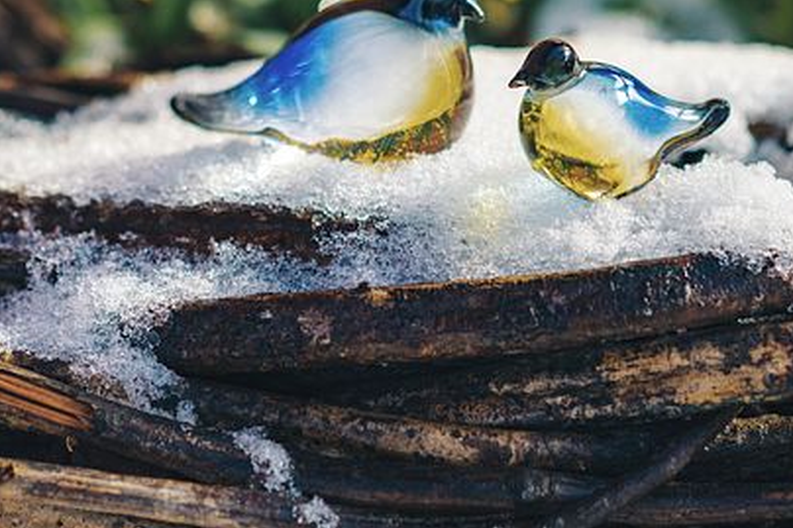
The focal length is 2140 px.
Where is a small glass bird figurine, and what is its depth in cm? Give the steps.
Position in the image: (364, 73)
Edges: (187, 120), (481, 18)
Apparent size = sqrt((481 - 187)**2 + (120 - 18)**2) = 311 px
Real size ~ 6.5 cm
Depth = focal length * real size / apparent size = 2140 * 6.5 / 311 = 44.7 cm
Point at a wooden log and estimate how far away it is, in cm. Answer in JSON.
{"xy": [511, 315], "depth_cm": 40.2}
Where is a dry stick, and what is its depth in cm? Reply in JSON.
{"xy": [778, 362], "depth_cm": 40.1}
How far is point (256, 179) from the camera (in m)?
0.459
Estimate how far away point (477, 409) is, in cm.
40.8
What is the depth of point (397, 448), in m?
0.403
